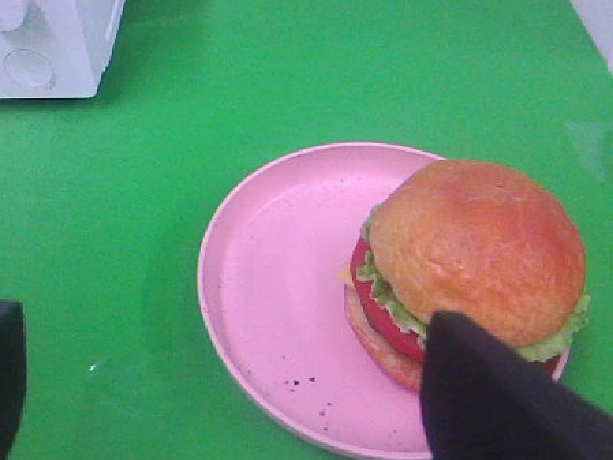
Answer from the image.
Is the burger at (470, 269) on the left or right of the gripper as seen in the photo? Right.
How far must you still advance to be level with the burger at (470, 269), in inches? 6.7 inches.
